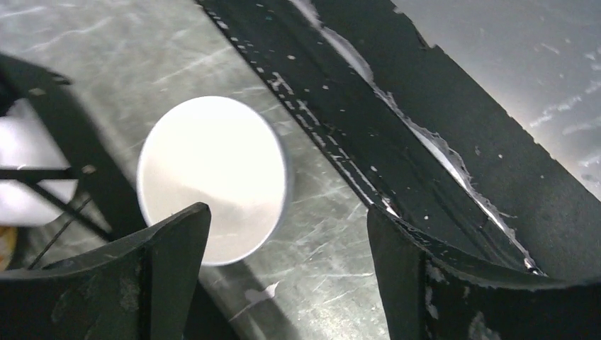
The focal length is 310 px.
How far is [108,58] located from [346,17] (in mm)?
253

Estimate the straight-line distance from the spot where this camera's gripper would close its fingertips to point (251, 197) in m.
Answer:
0.09

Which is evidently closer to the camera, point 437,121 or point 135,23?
point 437,121

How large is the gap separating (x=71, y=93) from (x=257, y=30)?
0.736 feet

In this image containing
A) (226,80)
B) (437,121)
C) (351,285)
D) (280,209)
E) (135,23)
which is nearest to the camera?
(280,209)

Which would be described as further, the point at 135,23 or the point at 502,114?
the point at 135,23

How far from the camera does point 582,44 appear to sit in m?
0.20

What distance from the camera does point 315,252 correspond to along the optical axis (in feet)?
0.85

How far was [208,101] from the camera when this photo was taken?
8.44 inches

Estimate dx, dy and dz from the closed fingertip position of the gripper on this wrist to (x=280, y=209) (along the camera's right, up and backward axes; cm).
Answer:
(-0.7, -0.7, -5.4)

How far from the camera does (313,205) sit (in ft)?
0.85

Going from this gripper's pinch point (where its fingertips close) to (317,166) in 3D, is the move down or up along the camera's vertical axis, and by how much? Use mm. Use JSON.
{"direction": "up", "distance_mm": 22}

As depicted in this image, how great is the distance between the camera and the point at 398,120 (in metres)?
0.24

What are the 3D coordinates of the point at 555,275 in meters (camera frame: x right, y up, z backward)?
(0.174, -0.071, -0.206)

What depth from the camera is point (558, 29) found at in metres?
0.21

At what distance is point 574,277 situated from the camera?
20.3 cm

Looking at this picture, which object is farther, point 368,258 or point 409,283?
point 368,258

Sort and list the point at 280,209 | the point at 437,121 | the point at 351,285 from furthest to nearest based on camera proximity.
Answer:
the point at 351,285
the point at 437,121
the point at 280,209

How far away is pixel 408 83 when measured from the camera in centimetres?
23.5

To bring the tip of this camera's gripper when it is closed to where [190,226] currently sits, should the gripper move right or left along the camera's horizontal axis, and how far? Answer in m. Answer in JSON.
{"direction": "left", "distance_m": 0.038}

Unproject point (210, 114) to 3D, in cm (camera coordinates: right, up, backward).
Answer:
(-6.5, 4.2, -22.2)

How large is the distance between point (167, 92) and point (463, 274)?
306 millimetres

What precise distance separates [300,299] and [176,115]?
0.589 feet

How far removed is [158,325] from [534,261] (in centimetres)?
23.7

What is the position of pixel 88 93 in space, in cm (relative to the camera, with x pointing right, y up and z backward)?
(-23.0, 8.6, -33.0)

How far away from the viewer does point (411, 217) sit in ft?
0.77
